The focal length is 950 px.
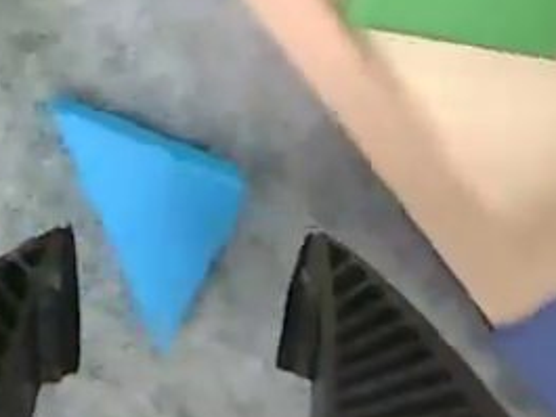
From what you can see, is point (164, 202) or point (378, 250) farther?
point (378, 250)

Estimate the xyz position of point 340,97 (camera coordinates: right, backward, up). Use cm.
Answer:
(1.0, -14.8, 1.7)

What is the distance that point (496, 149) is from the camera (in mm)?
164

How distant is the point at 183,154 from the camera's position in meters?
0.150

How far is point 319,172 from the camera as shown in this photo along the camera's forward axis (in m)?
0.163

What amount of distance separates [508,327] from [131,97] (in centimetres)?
7.6

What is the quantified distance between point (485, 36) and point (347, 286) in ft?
0.168

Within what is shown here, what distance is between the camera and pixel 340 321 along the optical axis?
11.0 centimetres

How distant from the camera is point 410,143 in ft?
0.503

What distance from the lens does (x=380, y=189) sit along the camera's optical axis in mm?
166

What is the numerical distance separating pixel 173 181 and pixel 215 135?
0.49 inches

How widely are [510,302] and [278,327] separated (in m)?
0.039

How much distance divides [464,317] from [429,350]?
7.4 cm

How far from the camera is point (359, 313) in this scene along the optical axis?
11.1 cm

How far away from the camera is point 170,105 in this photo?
0.500 feet

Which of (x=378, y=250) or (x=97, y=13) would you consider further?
(x=378, y=250)

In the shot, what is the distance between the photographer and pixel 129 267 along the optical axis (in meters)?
0.154

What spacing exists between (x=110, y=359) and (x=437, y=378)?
0.276ft

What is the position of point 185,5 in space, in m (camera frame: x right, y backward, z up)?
(-0.014, -0.146, 0.031)

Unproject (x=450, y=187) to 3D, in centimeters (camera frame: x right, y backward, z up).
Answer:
(2.7, -15.8, 0.4)
